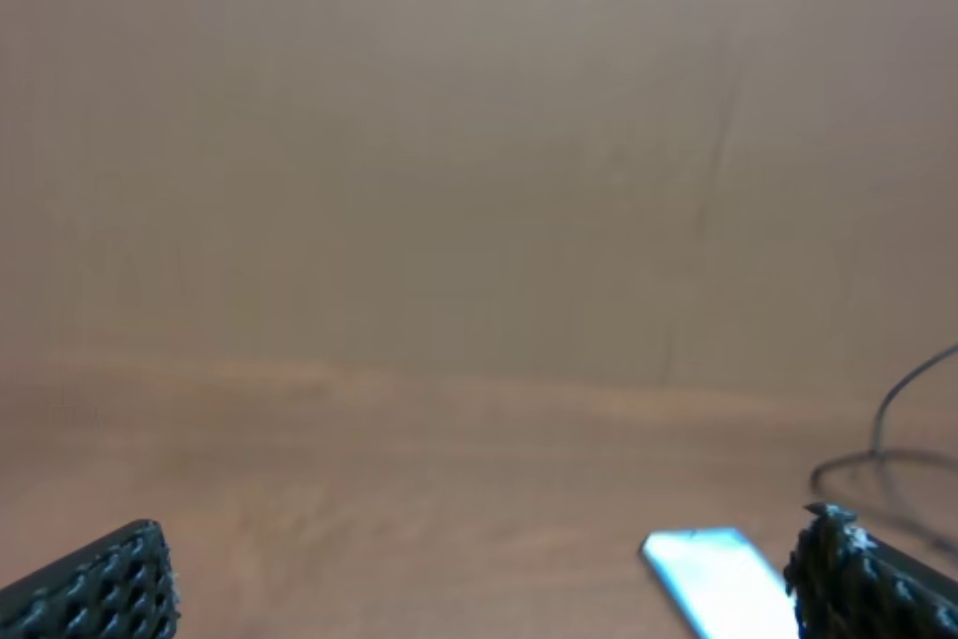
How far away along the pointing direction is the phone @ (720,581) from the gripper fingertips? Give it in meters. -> 0.208 meters
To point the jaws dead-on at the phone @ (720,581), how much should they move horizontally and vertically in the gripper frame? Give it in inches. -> 6.4 inches right; 9.3 inches down
